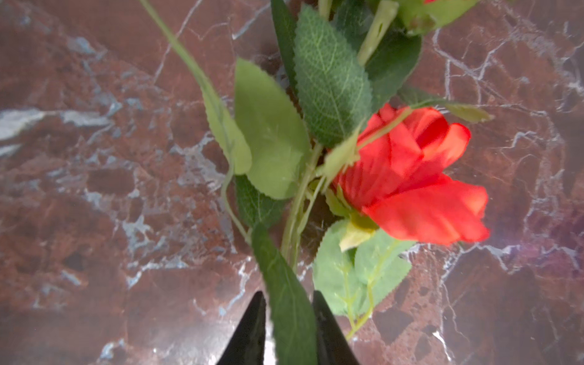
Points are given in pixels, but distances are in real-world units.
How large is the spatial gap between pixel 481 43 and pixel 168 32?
21.6 cm

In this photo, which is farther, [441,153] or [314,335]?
[441,153]

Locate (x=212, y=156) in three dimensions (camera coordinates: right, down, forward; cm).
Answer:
(-4.4, -1.4, 11.6)

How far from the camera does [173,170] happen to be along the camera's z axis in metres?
0.111

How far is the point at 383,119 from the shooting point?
92 millimetres

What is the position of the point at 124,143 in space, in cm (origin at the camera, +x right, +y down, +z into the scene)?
(-8.5, -1.8, 10.5)

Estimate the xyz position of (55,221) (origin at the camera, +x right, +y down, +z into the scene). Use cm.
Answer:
(-11.4, 1.8, 9.9)

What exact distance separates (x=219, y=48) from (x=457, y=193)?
0.439ft

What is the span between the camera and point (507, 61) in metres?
0.169

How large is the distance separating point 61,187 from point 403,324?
21.5 centimetres

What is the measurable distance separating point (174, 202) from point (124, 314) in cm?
5.9

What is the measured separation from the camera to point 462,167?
0.159m

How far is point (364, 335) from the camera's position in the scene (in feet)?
0.463

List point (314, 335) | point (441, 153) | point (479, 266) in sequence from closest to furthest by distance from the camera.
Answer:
point (314, 335) → point (441, 153) → point (479, 266)

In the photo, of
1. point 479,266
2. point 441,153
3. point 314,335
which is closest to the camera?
point 314,335

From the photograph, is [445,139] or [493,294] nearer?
[445,139]

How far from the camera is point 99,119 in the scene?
10.3 centimetres

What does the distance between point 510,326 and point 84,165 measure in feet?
1.026

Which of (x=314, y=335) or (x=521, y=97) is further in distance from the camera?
(x=521, y=97)

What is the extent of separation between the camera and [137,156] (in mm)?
107

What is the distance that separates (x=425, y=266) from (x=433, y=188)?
88 mm

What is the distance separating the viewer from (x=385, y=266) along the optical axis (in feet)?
0.383

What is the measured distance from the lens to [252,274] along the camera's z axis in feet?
0.400
